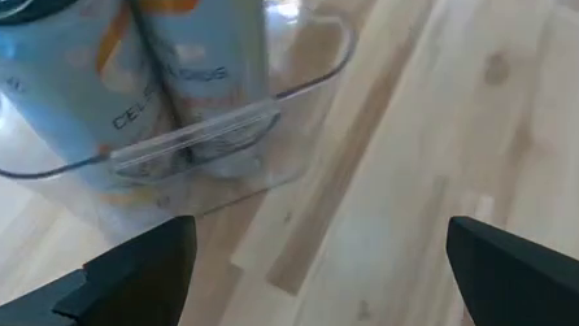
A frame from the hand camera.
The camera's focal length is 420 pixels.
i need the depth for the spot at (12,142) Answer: 28.9 centimeters
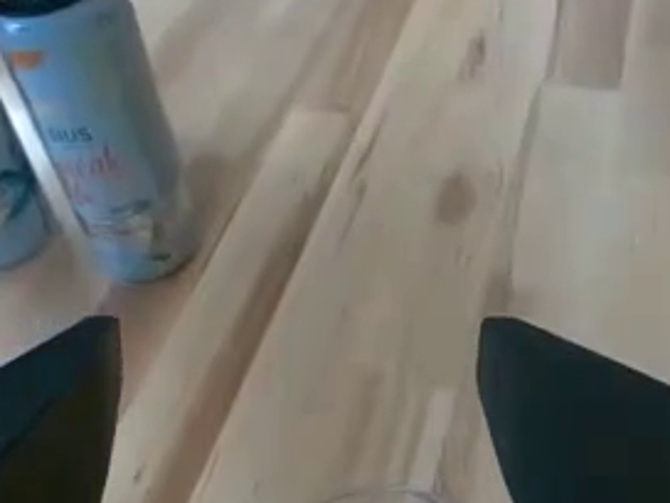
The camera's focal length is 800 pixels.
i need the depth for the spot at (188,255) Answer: 40.4 centimeters
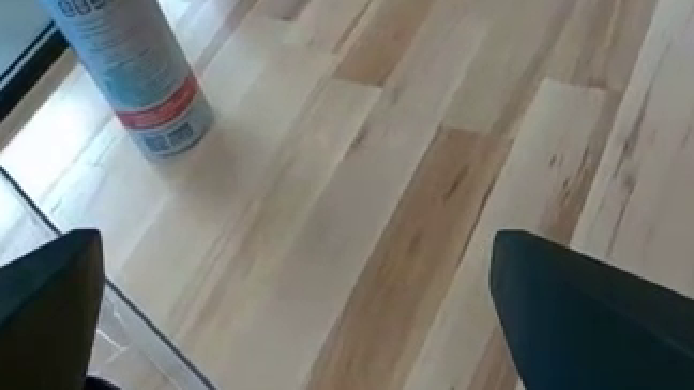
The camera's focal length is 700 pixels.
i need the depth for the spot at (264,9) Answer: 52.0 centimeters
